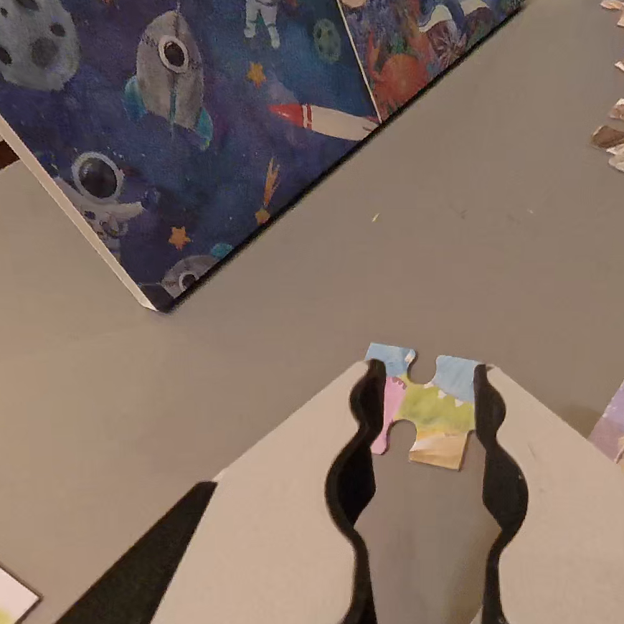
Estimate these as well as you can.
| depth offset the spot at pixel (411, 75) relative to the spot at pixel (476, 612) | 7 inches |
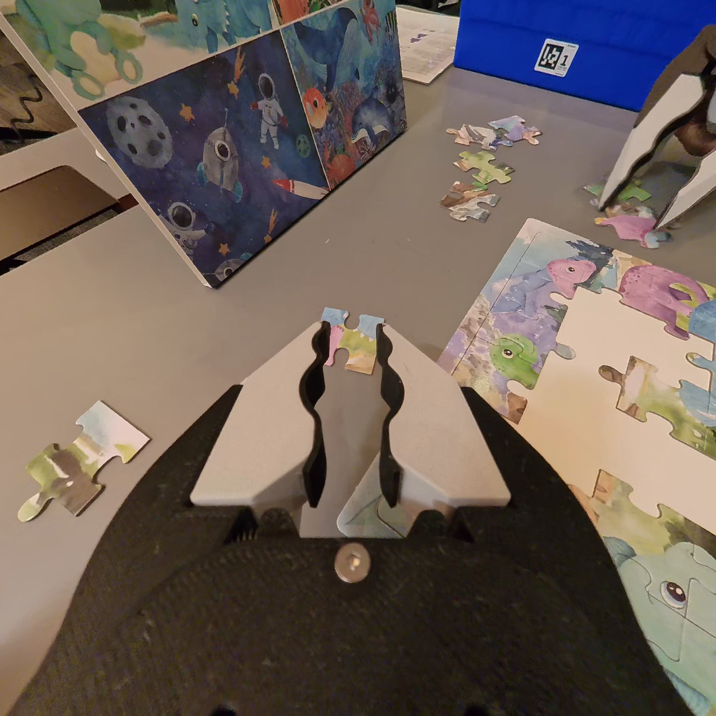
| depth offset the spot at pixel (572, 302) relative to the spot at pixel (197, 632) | 7 inches |
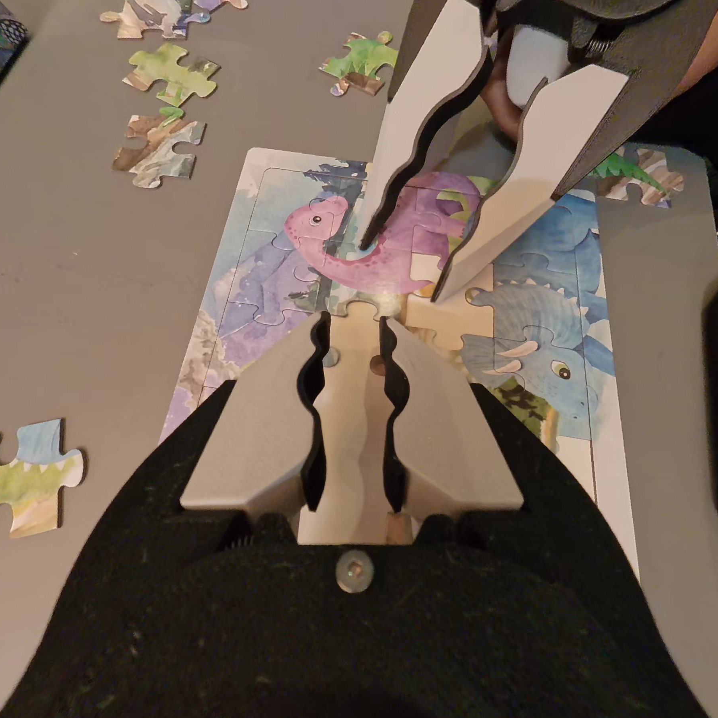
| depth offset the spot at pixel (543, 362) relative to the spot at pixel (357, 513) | 1 inch |
